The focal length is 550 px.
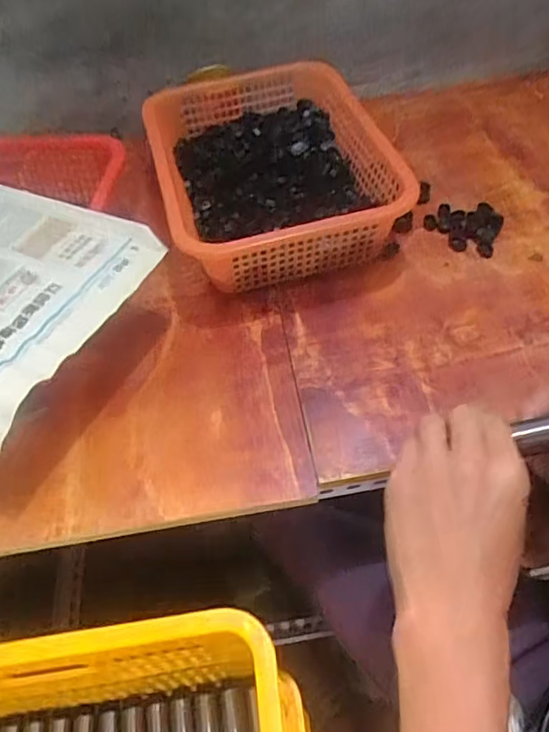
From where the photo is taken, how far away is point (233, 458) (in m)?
0.490

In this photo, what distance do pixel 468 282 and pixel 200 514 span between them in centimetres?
36.9

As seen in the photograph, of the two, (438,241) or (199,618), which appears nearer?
(199,618)

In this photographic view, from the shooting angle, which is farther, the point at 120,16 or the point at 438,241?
the point at 438,241

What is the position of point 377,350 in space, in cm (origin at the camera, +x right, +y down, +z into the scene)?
(10.3, -1.6, 55.4)

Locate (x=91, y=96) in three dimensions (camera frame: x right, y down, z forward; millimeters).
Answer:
(-258, -380, 782)

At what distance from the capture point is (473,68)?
0.798 metres

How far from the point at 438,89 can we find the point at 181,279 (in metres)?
0.493

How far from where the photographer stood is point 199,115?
2.435 ft

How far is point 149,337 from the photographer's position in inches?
22.77

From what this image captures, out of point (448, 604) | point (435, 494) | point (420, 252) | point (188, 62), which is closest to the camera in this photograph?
point (448, 604)

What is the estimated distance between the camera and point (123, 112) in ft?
2.792

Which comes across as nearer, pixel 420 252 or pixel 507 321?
pixel 507 321

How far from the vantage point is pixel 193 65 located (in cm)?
71.3

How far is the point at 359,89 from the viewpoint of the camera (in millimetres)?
786

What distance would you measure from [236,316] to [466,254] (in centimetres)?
26.5

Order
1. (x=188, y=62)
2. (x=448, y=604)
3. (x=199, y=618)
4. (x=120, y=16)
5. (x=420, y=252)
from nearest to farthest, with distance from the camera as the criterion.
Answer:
(x=448, y=604)
(x=199, y=618)
(x=120, y=16)
(x=420, y=252)
(x=188, y=62)

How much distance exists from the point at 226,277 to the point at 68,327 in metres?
0.181

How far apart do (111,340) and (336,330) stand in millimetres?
230

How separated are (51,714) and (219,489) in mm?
353

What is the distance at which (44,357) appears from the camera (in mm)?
441

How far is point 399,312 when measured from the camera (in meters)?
0.573

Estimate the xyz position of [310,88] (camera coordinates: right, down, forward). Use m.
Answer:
(0.048, -0.375, 0.749)
